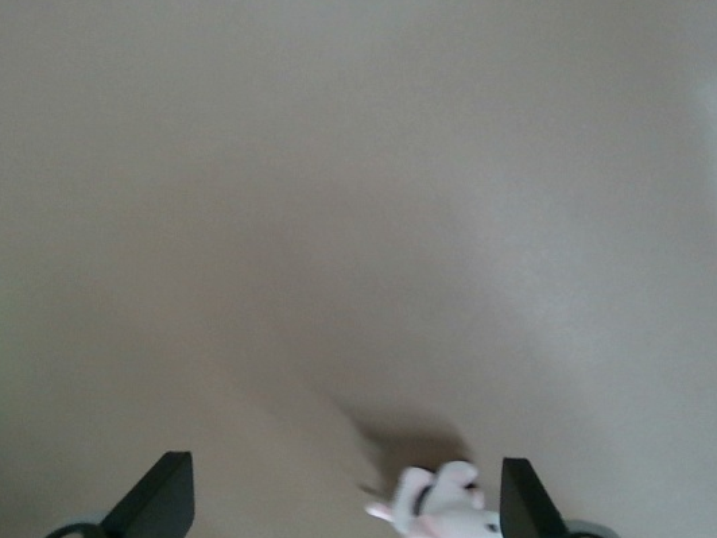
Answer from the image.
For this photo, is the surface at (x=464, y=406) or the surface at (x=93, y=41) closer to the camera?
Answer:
The surface at (x=93, y=41) sits closer.
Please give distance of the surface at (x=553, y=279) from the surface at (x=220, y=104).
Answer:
37.5 cm
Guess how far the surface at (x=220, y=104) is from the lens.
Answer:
It's roughly 49.2 cm from the lens.
